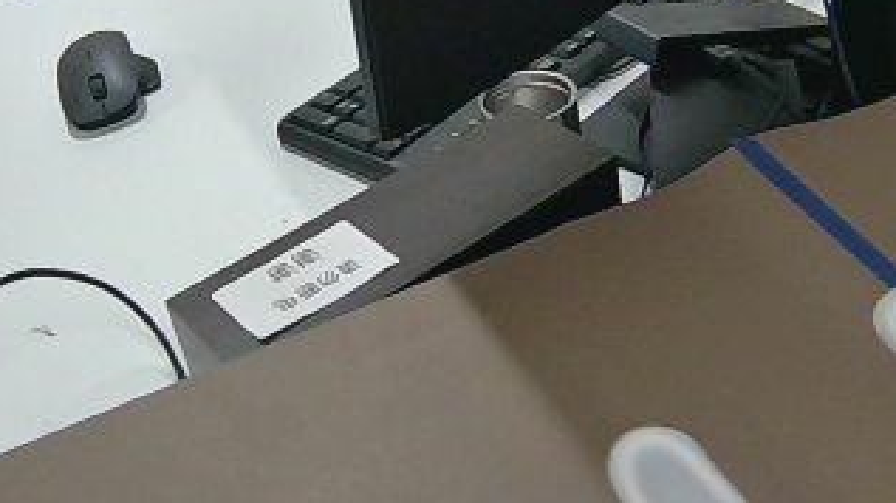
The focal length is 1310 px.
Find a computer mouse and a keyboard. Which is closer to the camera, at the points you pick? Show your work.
Computer mouse: pixel (105, 80), depth ~ 92.1 cm
Keyboard: pixel (332, 131), depth ~ 83.2 cm
Depths: 83.2 < 92.1
Closer to the camera: keyboard
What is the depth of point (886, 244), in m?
0.52
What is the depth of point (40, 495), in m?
0.49
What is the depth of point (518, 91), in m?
0.77
